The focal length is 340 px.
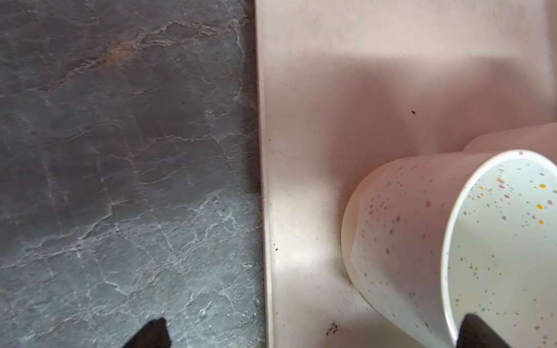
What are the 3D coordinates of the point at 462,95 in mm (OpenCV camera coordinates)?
(140, -56, 242)

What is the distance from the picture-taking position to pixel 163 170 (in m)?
0.187

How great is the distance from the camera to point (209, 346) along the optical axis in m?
0.194

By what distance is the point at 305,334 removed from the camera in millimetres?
206

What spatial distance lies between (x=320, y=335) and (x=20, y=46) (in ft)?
0.685

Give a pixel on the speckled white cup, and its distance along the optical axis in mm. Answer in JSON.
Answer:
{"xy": [515, 250], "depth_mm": 173}

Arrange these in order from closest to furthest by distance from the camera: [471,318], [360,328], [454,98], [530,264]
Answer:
[471,318] < [530,264] < [360,328] < [454,98]

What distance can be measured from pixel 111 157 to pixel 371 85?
15.7 centimetres

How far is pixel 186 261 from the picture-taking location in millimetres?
191

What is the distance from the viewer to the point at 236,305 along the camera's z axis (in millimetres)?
198

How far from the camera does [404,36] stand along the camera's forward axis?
0.746 ft

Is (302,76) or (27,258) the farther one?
(302,76)

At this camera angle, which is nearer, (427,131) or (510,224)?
(510,224)

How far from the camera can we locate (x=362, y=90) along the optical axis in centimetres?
21.7

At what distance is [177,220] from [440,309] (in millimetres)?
131

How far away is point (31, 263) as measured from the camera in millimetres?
173

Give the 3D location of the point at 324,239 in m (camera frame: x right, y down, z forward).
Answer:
(0.029, 0.036, 0.209)

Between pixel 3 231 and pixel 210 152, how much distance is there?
3.74 inches
